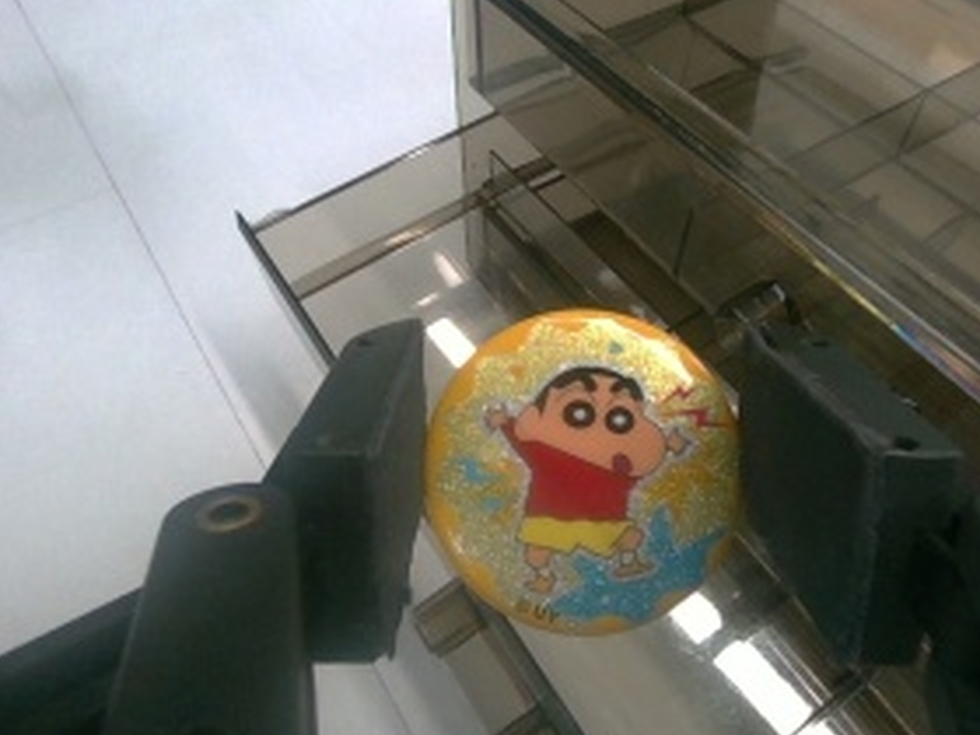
The true width of the flat-lying cartoon badge is 3.5 centimeters.
